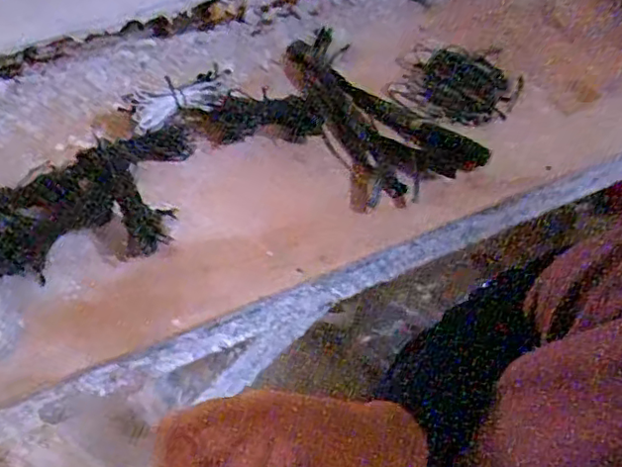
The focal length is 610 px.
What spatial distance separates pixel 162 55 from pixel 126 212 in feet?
0.888

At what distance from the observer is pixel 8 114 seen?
75.1 cm

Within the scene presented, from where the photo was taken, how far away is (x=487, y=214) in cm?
74.3

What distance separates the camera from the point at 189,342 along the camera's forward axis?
2.126ft

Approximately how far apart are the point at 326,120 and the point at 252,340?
28.7cm

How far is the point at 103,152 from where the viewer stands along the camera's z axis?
2.151ft

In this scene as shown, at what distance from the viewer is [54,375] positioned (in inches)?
23.09

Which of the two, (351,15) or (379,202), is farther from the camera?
(351,15)

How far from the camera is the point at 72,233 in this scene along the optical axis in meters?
0.647

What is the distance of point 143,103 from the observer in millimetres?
721

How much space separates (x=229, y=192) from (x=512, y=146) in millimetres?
363

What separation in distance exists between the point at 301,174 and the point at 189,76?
20.9cm

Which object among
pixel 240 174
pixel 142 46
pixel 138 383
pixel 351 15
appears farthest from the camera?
pixel 351 15

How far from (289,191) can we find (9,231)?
30.9 centimetres

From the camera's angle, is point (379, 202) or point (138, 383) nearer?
point (138, 383)

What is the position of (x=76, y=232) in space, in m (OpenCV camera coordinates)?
(-0.251, -0.002, 0.648)

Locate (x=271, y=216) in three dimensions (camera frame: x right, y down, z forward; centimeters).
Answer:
(-4.5, -2.0, 70.3)

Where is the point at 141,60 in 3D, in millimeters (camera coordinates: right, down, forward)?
(-229, -233, 816)

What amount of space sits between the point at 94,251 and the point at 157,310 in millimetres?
98

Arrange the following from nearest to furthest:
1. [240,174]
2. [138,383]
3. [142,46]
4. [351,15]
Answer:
[138,383] → [240,174] → [142,46] → [351,15]

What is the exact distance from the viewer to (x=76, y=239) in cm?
64.6

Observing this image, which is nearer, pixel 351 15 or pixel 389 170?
pixel 389 170

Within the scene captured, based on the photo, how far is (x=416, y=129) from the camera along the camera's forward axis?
0.782 m
